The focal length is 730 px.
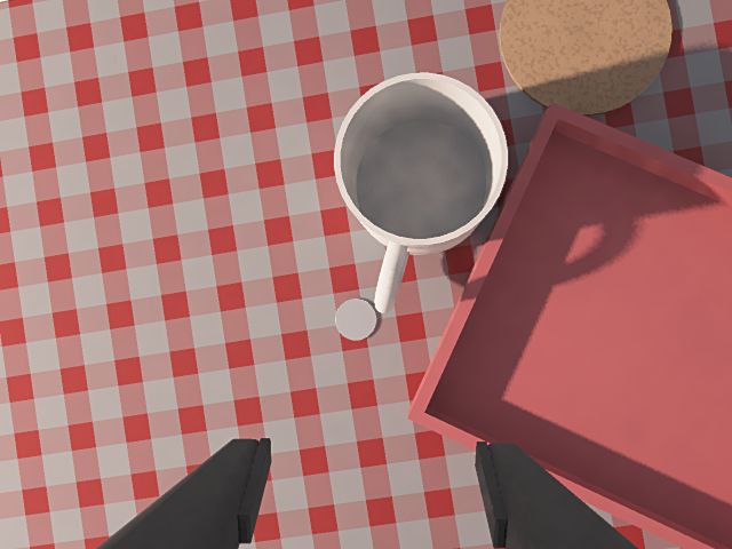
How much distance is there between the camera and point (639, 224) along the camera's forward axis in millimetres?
429

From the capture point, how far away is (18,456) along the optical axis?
18.02 inches

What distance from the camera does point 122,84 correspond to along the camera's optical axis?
459 mm

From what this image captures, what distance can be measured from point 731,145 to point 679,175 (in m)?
0.046

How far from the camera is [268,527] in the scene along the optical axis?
44.4cm

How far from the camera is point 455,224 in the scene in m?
0.436

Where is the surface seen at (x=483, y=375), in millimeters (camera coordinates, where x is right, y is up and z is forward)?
(70, -60, 434)

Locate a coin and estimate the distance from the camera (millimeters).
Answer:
(356, 319), 441 millimeters

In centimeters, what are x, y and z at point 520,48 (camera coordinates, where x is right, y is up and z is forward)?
(9.3, 13.6, 43.6)

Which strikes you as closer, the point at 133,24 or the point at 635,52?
the point at 635,52

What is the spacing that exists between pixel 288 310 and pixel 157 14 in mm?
205

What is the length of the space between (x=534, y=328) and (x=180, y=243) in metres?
0.223

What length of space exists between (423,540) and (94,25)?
380 mm

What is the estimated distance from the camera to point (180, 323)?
0.452 metres

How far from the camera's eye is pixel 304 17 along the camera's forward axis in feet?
1.479

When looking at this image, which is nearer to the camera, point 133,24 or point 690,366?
point 690,366

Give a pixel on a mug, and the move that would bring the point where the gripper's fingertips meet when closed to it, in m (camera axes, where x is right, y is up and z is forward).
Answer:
(419,168), offset (0.031, 0.092, 0.325)

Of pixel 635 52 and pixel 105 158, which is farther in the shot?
pixel 105 158

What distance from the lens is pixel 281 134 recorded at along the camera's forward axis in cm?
45.0

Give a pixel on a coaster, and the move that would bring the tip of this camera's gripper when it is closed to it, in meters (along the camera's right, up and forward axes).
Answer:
[585, 50], offset (0.129, 0.161, 0.319)

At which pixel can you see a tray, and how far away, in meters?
(602, 331), 0.429 meters
